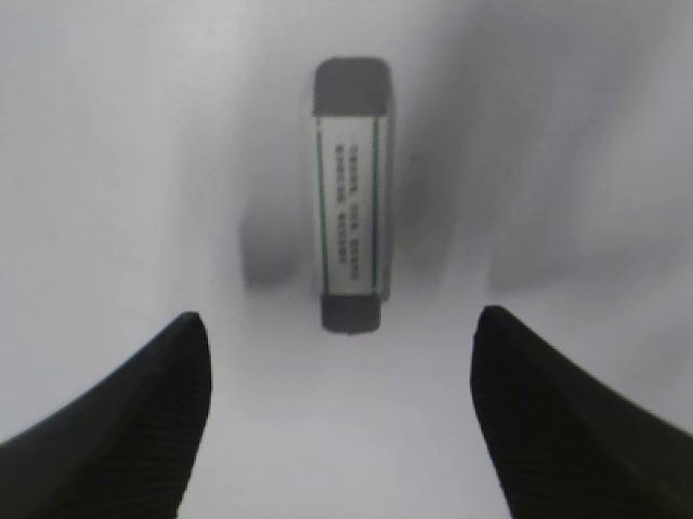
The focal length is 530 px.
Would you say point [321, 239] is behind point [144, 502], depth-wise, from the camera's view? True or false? True.
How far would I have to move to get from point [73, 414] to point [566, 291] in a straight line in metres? 0.116
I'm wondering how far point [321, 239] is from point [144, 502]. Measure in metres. 0.063
